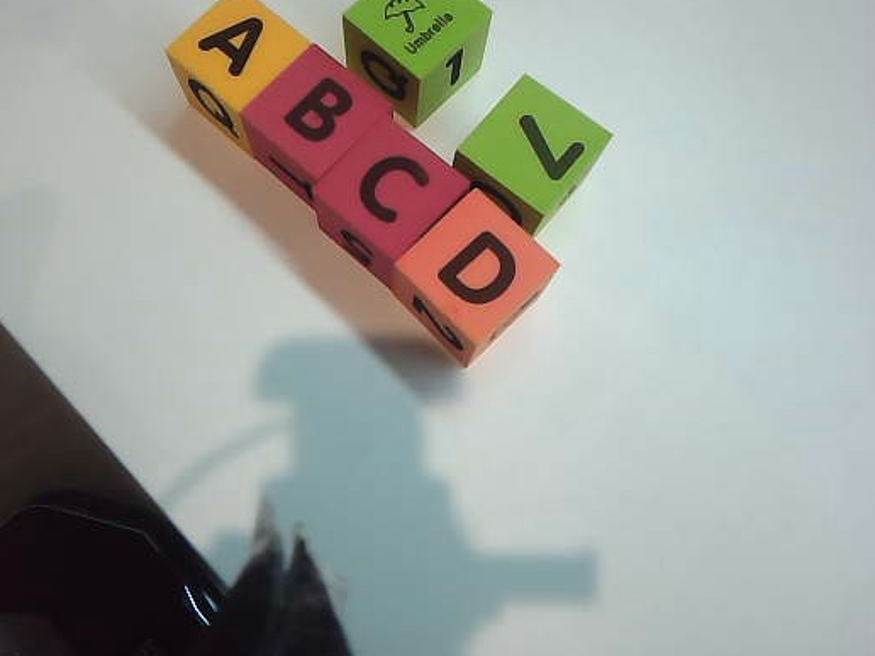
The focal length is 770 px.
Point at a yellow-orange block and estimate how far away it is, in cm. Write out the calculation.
Position in the image: (239, 46)
Edge pixels: (199, 111), (278, 15)
Size in the image = sqrt((278 - 199)^2 + (111 - 15)^2) = 124 px
Physical size: about 6.3 cm
Distance from the camera = focal length * physical size / size in the image = 770 * 6.3 / 124 = 39.1 cm
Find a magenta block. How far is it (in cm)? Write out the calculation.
Position in the image: (390, 187)
Edge pixels: (339, 160), (424, 230)
Size in the image = sqrt((424 - 339)^2 + (230 - 160)^2) = 110 px
Physical size: about 5.0 cm
Distance from the camera = focal length * physical size / size in the image = 770 * 5.0 / 110 = 35.0 cm
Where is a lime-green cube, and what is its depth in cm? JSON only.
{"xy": [417, 29], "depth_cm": 36.4}
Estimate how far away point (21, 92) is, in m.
0.417
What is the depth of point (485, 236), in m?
0.331
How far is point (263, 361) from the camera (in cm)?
36.8
